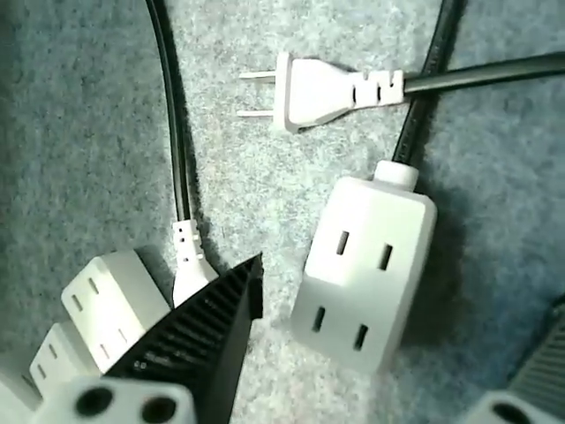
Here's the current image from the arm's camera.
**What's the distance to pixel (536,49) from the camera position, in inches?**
Approximately 4.1 in.

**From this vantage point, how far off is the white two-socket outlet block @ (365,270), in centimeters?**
Approximately 11.0 cm.

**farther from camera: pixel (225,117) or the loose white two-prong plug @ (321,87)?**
Pixel (225,117).

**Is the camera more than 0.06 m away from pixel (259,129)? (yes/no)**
Yes.

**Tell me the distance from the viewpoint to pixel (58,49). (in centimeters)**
Approximately 18.5 cm.

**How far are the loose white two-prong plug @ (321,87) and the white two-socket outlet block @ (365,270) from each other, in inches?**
Approximately 2.3 in.

